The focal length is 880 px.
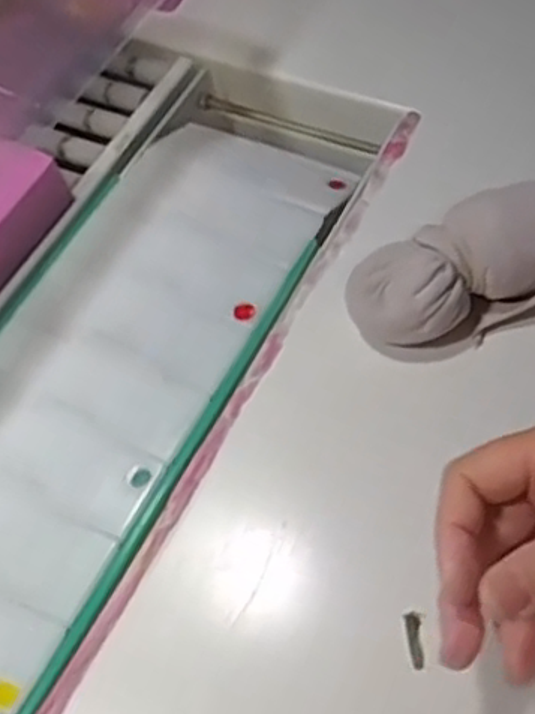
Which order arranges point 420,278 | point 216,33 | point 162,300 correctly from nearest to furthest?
point 420,278 → point 162,300 → point 216,33

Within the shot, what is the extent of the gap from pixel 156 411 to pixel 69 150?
0.185 meters

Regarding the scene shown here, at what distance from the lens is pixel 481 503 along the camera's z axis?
0.302 meters

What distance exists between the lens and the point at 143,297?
44.3cm

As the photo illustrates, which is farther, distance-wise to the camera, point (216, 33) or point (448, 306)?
point (216, 33)

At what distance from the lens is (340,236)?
45.7 centimetres

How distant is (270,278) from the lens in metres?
0.436

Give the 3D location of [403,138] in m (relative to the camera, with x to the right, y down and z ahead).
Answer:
(0.076, -0.121, 0.484)

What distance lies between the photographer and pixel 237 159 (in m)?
0.497

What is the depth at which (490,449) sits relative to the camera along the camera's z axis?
1.005ft

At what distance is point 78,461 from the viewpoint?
40.4 cm

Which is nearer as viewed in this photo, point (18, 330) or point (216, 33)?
point (18, 330)

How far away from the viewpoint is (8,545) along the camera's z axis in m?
0.390

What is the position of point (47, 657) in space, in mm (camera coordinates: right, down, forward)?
(-84, 118, 363)

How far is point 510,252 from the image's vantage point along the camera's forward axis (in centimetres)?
38.3

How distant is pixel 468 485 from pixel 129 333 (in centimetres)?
19.4

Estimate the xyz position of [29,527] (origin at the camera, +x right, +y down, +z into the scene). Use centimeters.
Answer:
(-9.8, 7.2, 39.2)

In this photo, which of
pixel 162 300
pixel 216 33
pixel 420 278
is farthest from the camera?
pixel 216 33

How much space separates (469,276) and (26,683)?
0.247 metres

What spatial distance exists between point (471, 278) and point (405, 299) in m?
0.034

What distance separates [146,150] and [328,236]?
11.9cm
